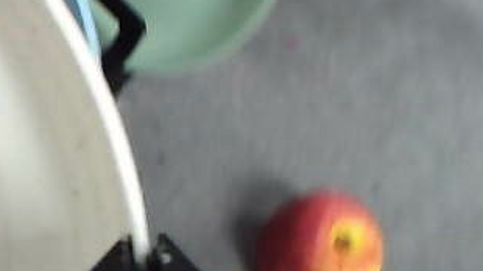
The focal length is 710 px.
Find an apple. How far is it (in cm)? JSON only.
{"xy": [320, 249], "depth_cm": 41.7}
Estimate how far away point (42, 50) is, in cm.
14.6
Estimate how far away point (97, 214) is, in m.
0.146
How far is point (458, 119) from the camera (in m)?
0.583
